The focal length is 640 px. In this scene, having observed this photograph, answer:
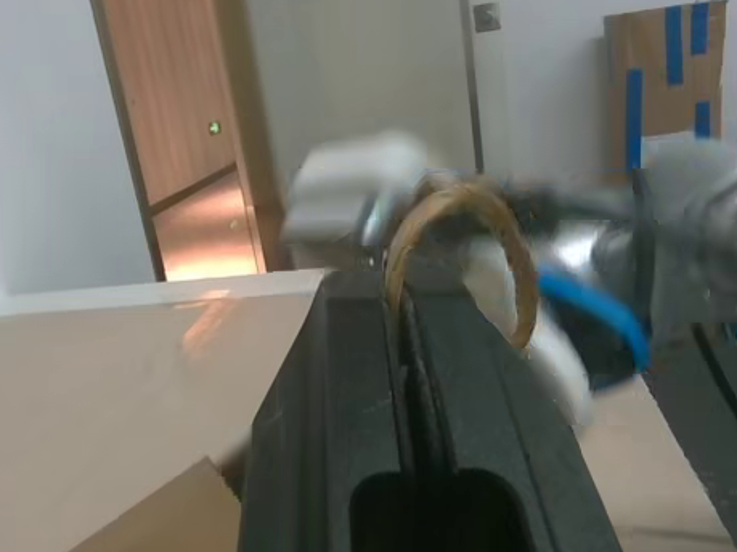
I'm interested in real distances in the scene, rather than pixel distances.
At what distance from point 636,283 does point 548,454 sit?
0.645ft

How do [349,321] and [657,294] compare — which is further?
[657,294]

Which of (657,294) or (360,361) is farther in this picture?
(657,294)

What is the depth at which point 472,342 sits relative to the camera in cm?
7.1

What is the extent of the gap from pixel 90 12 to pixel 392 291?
4.170 ft

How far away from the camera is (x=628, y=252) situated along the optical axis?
240mm

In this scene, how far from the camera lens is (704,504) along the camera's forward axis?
0.342m

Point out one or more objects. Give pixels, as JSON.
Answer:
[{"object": "loop handle", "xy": [455, 236]}]

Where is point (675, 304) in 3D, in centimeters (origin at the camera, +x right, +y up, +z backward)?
(11.2, -1.0, -24.1)

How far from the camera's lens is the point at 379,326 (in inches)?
2.86

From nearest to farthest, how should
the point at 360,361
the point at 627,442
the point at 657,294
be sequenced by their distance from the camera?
the point at 360,361
the point at 657,294
the point at 627,442

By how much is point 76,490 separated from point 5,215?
0.623 m

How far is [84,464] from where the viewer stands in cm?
45.7

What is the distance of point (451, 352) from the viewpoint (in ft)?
0.227

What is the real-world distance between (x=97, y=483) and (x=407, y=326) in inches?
16.88

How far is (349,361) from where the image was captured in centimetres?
6.6

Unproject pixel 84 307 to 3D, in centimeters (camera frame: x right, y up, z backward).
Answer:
(-37.3, -4.1, -80.8)

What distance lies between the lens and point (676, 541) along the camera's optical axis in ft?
1.056
